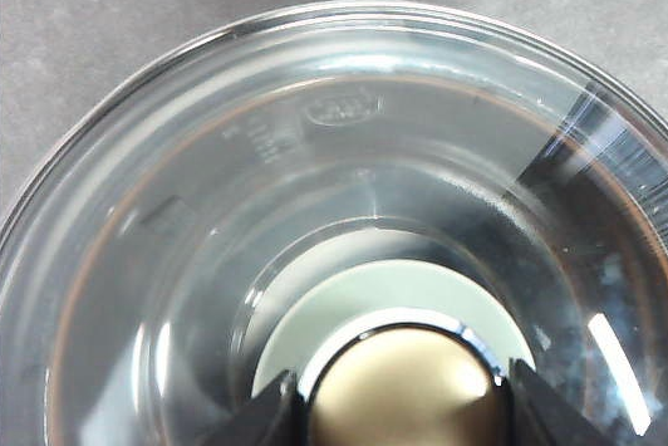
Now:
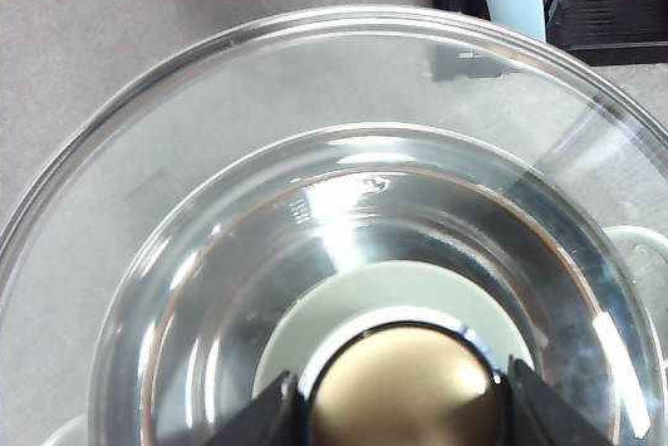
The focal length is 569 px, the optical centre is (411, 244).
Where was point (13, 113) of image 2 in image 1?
out of view
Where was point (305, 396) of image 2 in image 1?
moved
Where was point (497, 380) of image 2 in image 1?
moved
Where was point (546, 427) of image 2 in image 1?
on the gripper
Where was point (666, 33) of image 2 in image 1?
out of view
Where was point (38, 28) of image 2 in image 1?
out of view
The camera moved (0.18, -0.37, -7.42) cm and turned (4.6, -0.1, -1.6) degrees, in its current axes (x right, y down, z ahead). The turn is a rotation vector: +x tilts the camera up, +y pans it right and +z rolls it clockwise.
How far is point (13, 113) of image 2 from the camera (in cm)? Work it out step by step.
Match in image 1: out of view, so can't triangulate
Depth ≈ 39.2 cm
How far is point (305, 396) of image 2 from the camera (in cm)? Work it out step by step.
Match in image 1: it moved, so can't triangulate
Depth ≈ 11.4 cm
